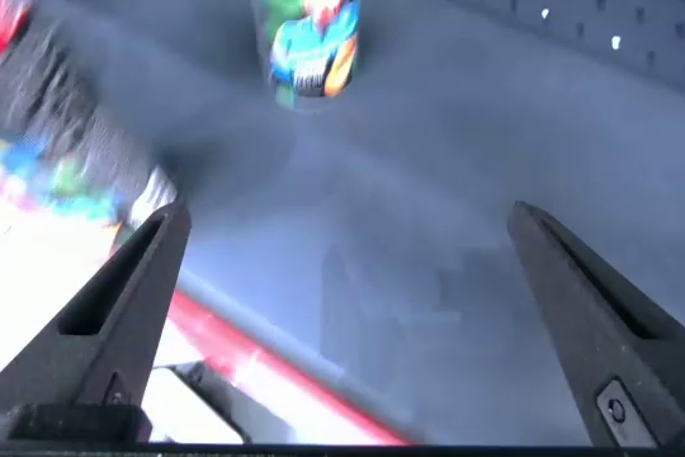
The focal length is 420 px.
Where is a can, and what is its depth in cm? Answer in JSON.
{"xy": [305, 27], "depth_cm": 23.0}
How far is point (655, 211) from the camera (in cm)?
26.3
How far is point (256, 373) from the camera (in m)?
0.243
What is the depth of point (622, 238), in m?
0.257
